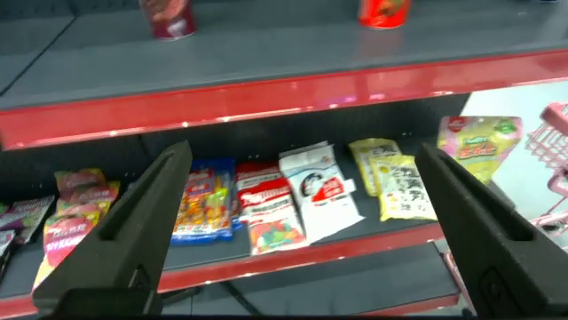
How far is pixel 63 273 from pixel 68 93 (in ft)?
1.033

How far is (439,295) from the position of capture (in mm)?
934

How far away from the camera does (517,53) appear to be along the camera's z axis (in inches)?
13.65

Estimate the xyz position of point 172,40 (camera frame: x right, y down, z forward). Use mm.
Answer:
(-157, -176, 403)

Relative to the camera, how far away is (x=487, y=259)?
0.271ft

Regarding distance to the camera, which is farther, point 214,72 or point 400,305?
point 400,305

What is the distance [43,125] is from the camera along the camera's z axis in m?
0.304

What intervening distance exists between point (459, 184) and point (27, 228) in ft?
2.895

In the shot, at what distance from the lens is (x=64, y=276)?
6.7cm

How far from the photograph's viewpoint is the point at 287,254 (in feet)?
2.021

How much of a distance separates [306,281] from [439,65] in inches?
31.83

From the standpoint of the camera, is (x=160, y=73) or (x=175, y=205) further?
(x=160, y=73)

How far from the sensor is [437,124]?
83.6cm

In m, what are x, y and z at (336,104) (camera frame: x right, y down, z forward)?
(0.061, -0.071, 0.333)

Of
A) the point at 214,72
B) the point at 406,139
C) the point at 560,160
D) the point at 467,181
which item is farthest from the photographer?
the point at 406,139

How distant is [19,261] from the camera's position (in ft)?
2.089

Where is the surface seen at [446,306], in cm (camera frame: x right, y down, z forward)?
(54.8, 47.1, 96.4)

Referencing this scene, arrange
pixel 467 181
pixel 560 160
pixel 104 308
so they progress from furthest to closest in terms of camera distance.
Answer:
1. pixel 560 160
2. pixel 467 181
3. pixel 104 308

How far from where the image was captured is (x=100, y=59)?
1.213ft

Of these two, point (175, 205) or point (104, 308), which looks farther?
point (175, 205)

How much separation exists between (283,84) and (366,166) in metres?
0.489

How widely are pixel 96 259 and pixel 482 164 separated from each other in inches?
29.96

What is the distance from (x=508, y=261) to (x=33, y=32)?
0.640m
